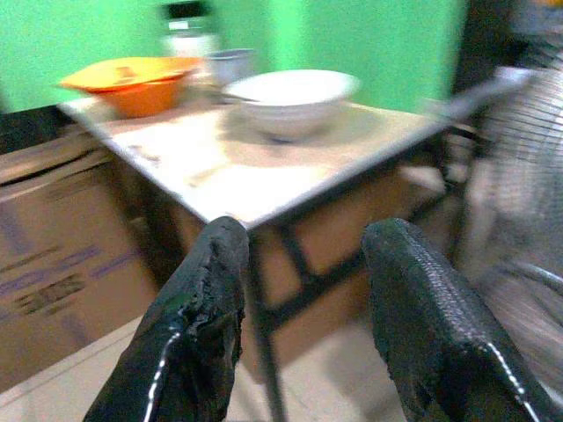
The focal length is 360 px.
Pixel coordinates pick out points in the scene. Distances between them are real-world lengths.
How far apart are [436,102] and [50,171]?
0.892 metres

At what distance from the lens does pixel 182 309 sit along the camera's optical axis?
6.2 cm

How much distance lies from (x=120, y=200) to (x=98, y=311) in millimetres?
329

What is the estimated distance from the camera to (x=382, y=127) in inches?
18.32

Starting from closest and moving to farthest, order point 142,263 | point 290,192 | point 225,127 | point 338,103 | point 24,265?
point 290,192 → point 338,103 → point 225,127 → point 24,265 → point 142,263

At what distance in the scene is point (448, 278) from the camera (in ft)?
0.220

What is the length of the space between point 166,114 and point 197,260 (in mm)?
583

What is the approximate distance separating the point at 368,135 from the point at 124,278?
825 mm

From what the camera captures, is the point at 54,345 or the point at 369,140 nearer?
the point at 369,140

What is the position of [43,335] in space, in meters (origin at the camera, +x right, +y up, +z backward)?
(-0.615, -0.332, -0.920)

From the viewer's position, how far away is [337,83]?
18.62 inches

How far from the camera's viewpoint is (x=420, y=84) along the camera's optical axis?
46.4cm

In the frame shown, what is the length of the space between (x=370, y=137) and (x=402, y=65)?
0.117m

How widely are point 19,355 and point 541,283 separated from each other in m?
1.168

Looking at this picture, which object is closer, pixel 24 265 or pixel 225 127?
pixel 225 127

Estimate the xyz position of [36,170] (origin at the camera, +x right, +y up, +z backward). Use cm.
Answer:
(-62.6, 9.3, -90.9)

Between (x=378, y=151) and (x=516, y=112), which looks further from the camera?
(x=516, y=112)

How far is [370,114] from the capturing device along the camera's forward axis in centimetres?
50.9

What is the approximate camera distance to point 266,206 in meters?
0.326

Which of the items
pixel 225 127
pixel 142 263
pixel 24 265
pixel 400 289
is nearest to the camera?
pixel 400 289

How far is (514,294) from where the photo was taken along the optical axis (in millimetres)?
572

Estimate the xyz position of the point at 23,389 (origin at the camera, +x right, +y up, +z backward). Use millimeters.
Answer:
(-666, -473, -923)

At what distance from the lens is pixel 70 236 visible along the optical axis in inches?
34.31
